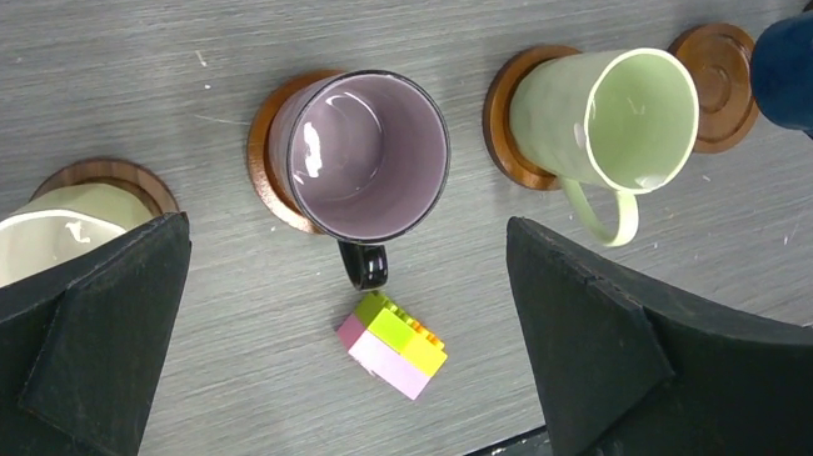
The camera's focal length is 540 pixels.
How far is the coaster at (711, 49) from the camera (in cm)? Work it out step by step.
Real size ≈ 10.7 cm
Opposite edges: (706, 25), (736, 144)
Size in pixels = √((736 − 706)² + (144 − 25)²) = 123 px
Distance from the camera = focal length × real size ÷ size in pixels = 540 × 10.7 ÷ 123 = 47.0 cm
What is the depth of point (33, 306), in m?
0.082
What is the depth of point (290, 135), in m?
0.263
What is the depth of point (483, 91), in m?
0.397
